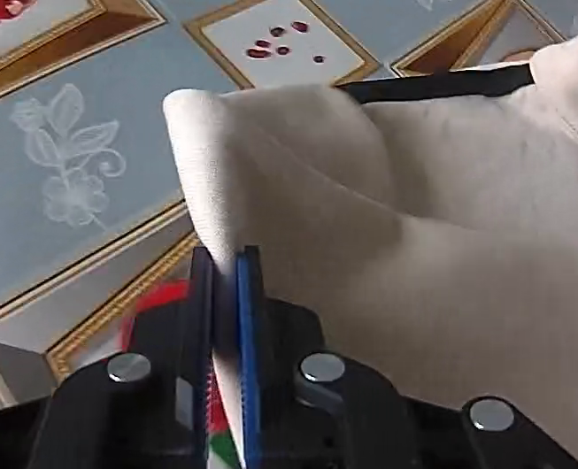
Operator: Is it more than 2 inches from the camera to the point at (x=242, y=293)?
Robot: Yes.
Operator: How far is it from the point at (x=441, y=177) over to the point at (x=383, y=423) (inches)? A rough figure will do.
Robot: 6 inches.
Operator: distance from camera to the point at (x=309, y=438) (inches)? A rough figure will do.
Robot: 3 inches.
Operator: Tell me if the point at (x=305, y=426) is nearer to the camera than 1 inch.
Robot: No.
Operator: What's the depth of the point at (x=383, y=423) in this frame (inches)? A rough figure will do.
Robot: 3 inches.
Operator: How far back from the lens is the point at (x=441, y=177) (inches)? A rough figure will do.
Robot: 8 inches.
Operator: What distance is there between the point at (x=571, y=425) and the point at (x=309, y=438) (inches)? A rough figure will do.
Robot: 5 inches.
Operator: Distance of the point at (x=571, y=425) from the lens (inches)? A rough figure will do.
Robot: 7 inches.
